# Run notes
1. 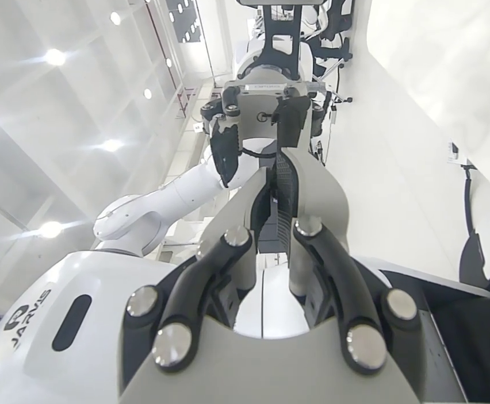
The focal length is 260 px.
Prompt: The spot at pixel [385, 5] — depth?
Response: Approximately 0.40 meters.

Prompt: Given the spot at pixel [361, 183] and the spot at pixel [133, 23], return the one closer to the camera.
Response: The spot at pixel [361, 183].

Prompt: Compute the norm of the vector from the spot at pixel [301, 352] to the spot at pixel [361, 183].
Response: Approximately 2.87 meters.

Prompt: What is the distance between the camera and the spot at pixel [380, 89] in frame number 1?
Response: Approximately 1.92 meters.

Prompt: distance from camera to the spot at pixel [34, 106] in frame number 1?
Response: Approximately 4.32 meters.

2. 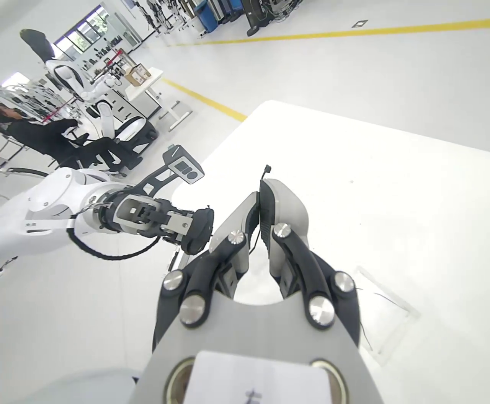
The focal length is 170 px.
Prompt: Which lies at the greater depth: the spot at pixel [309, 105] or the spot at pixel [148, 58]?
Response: The spot at pixel [148, 58].

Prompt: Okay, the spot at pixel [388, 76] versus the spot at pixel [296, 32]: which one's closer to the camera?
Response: The spot at pixel [388, 76].

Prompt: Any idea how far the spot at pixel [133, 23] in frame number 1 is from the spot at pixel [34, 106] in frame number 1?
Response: Approximately 3.01 meters.

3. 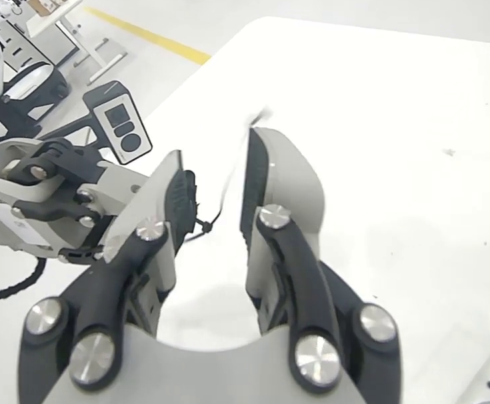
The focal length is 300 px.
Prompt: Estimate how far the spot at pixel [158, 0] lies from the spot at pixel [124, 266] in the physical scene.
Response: Approximately 3.81 meters.

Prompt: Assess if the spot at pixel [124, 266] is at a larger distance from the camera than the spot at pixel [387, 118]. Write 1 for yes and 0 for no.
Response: 0

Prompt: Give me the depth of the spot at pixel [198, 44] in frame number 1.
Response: Approximately 6.70 meters.

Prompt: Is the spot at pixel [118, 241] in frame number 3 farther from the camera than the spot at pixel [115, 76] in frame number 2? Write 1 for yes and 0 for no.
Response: 0

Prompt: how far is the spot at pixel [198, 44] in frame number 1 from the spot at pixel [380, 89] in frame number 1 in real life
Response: Approximately 6.39 meters.

